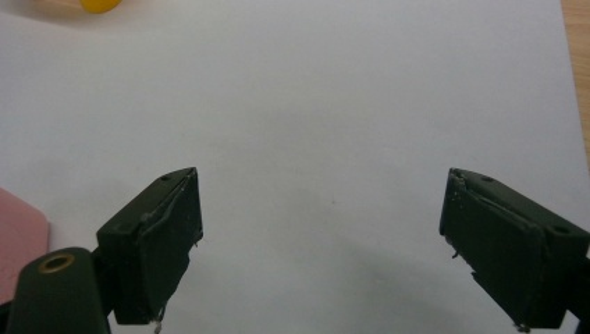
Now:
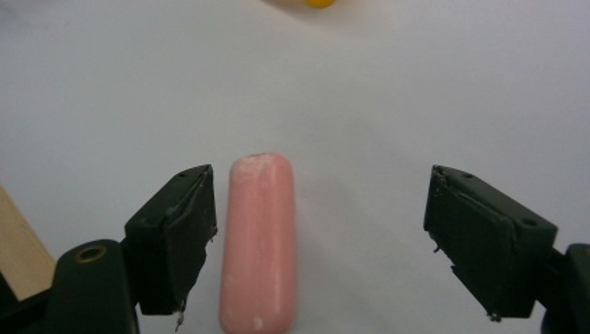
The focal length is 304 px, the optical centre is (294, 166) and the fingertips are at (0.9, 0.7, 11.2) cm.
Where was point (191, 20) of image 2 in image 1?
out of view
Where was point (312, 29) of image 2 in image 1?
[97, 35]
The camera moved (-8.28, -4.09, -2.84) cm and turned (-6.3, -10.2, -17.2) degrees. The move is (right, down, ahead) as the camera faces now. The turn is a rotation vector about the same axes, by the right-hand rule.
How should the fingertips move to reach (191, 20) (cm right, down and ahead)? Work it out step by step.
Same point in image 1: out of view, so can't triangulate
Depth by eye ≈ 26.4 cm
Right of the camera ≈ -9.0 cm
Down from the camera ≈ -12.9 cm
From the fingertips = (right, down, depth) - fingertips = (-9.0, -12.9, 26.4) - (0.9, 0.7, 11.2) = (-9.9, -13.6, 15.2) cm
Between the fingers? no
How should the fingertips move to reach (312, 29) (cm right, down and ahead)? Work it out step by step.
Same point in image 1: (97, 35)
Lens distortion: small
Corrected for the turn = (97, 35) rotated by (6.3, 10.2, 17.2) degrees = (206, -38)
Disparity in x = 206 - 312 = -106 px
Pixels from centre = 206 - 294 = -88 px
Depth = (focal length · move right - pixels from centre · move ahead) / disparity = (304 · (-8.28) - (-88) · (-2.84)) / (-106) = (-2517.12 - 249.92) / (-106) = -2767.04 / (-106) = 26.1 cm
Right of the camera = (x - centre x) · depth / focal length = (312 - 294) · 26.1 / 304 = 1.5 cm
Down from the camera = (y - centre y) · depth / focal length = (29 - 166) · 26.1 / 304 = -11.8 cm
From the fingertips = (right, down, depth) - fingertips = (1.5, -11.8, 26.1) - (0.9, 0.7, 11.2) = (0.6, -12.5, 14.9) cm
Between the fingers? no
